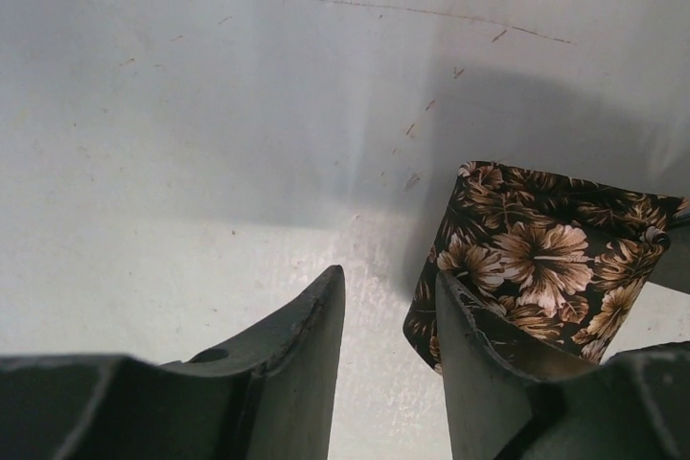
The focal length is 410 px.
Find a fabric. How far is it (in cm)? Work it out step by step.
Pixel: (552, 241)
Edge pixels: (426, 258), (635, 298)
Apparent size = sqrt((635 - 426)**2 + (298 - 258)**2) = 213 px
Actual size ~ 7.1 cm
Depth = focal length * actual size / apparent size = 410 * 7.1 / 213 = 13.7 cm
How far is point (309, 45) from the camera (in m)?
0.140
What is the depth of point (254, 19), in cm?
13.5
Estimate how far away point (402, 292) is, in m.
0.185
